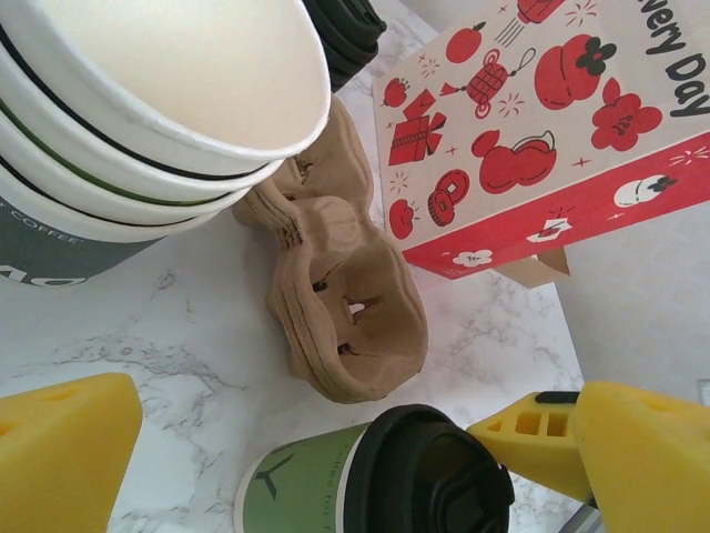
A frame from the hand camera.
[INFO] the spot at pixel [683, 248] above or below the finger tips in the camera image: above
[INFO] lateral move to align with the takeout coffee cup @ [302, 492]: 25 mm to the left
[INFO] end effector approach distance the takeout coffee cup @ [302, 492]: 49 mm
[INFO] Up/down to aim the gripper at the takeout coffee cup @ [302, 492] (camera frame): down
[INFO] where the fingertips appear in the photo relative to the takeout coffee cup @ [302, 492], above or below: above
